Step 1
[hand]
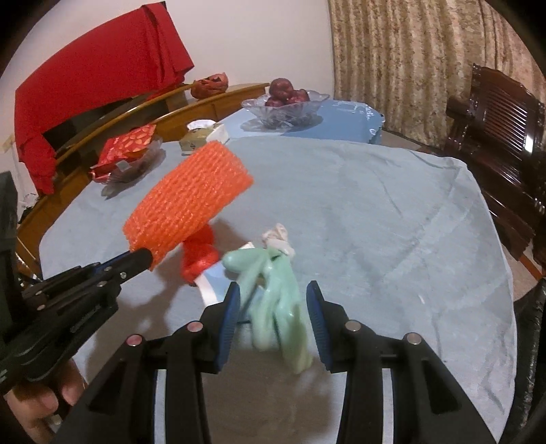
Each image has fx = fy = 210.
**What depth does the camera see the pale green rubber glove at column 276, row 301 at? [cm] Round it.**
approximately 16 cm

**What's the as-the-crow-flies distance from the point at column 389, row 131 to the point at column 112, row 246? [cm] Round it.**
approximately 239 cm

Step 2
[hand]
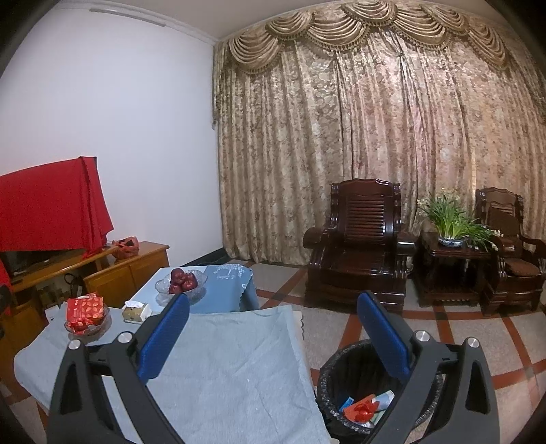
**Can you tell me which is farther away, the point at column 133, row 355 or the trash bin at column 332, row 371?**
the trash bin at column 332, row 371

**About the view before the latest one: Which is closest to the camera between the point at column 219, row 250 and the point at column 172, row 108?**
the point at column 219, row 250

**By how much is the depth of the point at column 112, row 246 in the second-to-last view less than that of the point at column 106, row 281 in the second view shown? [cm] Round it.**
82 cm

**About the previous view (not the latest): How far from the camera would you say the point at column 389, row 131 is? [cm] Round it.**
approximately 178 cm

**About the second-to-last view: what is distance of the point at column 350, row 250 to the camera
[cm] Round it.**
approximately 23 cm

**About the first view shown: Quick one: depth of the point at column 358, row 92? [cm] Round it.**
approximately 179 cm

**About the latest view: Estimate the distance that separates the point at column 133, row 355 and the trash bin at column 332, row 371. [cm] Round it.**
approximately 55 cm

